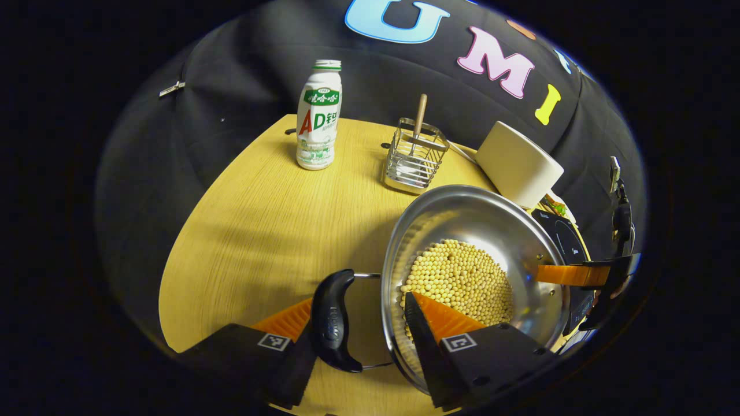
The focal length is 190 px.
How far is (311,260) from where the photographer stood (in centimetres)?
18.1

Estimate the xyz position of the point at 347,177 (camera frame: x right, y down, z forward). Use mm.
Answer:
(-35, -63, 292)

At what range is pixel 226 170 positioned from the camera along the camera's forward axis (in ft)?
0.781

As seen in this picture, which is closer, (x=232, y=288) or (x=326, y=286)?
(x=326, y=286)

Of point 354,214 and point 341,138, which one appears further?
point 341,138

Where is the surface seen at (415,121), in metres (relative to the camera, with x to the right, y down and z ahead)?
(0.083, -0.181, 0.285)

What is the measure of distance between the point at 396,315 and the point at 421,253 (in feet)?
0.284

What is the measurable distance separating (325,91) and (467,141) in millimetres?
593

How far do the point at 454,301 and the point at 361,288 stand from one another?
0.342 feet

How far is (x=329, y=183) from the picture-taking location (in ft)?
0.893

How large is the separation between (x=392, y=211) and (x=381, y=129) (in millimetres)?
349

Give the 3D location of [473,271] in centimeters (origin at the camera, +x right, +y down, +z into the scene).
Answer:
(13.2, 8.6, 19.6)

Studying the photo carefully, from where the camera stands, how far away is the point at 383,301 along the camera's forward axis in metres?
0.099

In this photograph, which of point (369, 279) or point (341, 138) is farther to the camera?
point (341, 138)

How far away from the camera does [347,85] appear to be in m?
0.427

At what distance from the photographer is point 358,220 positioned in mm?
233

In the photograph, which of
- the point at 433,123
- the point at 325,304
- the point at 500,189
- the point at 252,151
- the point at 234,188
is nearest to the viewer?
the point at 325,304

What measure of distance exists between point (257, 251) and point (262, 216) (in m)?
0.053

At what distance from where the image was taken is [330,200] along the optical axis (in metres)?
0.248

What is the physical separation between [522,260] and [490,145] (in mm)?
367

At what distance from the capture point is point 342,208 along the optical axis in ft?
0.795

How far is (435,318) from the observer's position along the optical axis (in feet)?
0.299

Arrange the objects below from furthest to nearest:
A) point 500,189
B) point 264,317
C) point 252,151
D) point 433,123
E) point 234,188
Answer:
point 433,123
point 500,189
point 252,151
point 234,188
point 264,317
